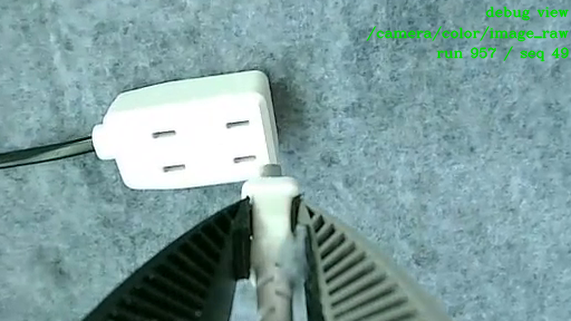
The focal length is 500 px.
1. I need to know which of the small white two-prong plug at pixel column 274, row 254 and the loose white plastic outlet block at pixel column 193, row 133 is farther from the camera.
The loose white plastic outlet block.
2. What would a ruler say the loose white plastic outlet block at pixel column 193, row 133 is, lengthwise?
About 5.6 cm.
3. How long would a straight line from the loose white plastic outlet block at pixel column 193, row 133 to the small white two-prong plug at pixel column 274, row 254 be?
About 4.6 cm.
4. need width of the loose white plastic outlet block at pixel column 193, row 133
About 3.3 cm.
